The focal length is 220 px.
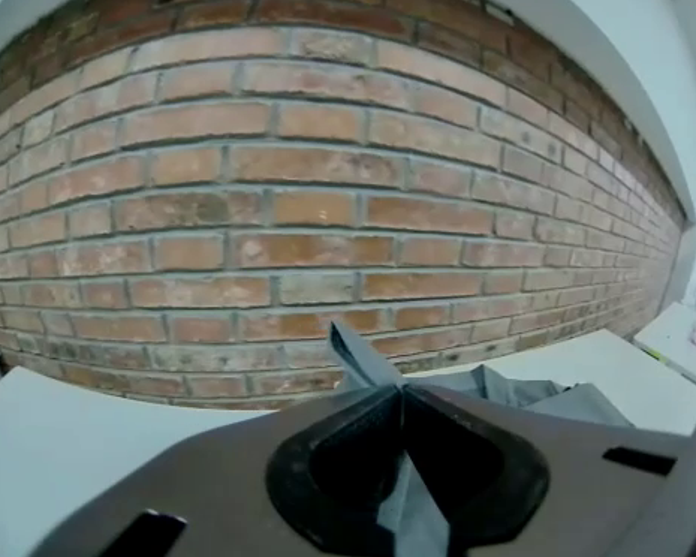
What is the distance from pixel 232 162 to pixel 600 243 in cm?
90.7

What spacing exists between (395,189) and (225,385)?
0.433 metres

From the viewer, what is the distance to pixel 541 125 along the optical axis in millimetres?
287

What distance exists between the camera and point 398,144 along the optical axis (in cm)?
28.7

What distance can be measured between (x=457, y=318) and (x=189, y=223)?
0.468m

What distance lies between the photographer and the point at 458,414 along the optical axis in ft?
0.221

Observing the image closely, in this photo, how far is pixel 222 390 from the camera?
0.372 meters

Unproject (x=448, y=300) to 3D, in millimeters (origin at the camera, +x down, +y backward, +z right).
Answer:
(40, -381, 181)

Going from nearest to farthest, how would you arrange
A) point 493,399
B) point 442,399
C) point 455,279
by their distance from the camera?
point 442,399, point 493,399, point 455,279

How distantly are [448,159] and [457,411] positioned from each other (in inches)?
13.70

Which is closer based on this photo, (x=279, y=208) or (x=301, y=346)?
(x=279, y=208)

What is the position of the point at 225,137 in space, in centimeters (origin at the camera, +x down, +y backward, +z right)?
(-18.0, -25.9, -16.6)

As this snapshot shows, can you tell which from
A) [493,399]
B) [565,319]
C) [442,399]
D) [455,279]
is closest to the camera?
[442,399]

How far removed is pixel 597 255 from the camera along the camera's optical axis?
16.62 inches

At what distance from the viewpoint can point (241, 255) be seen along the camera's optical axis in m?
0.310

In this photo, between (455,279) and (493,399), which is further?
(455,279)

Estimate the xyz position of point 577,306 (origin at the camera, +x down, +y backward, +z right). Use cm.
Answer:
(8.8, -46.9, 69.0)

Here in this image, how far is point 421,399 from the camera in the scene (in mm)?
88

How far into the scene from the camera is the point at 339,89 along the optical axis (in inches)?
10.01

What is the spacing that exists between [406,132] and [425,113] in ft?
0.150

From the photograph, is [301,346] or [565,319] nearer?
[301,346]

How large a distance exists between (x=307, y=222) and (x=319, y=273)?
2.93 inches

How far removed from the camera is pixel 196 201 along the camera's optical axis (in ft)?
0.915
